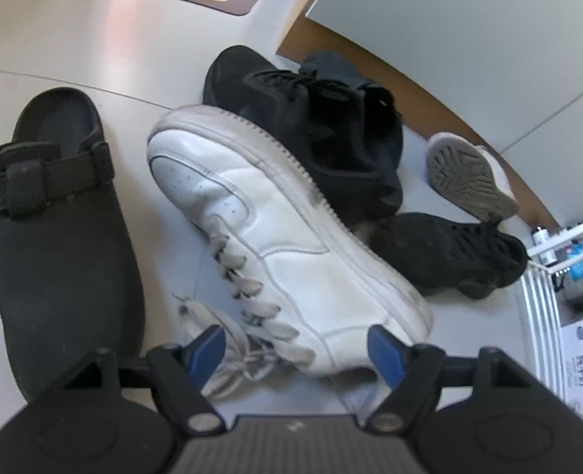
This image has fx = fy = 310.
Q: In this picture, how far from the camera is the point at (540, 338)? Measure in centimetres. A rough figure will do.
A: Roughly 53 cm.
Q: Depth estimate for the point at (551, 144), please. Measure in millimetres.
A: Roughly 490 mm from the viewpoint.
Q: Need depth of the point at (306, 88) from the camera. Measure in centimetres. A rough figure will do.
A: Roughly 28 cm from the viewpoint.
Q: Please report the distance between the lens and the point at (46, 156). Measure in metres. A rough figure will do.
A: Looks like 0.14 m.
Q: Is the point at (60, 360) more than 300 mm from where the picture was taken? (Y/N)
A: N
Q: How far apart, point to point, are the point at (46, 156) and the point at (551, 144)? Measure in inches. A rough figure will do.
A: My estimate is 32 in.
